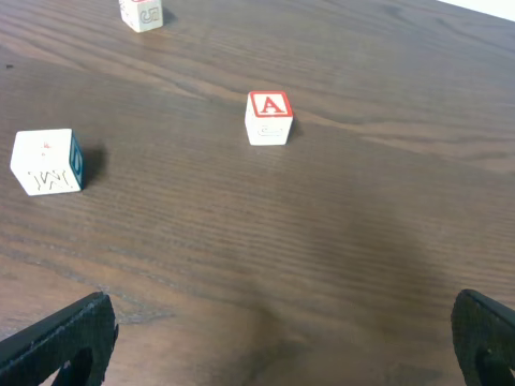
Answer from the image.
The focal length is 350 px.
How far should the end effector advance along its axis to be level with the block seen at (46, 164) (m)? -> 0.118
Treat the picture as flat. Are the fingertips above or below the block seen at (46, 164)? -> below
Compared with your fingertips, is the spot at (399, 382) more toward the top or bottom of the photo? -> bottom
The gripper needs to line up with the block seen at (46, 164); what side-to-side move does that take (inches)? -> left by 5.4
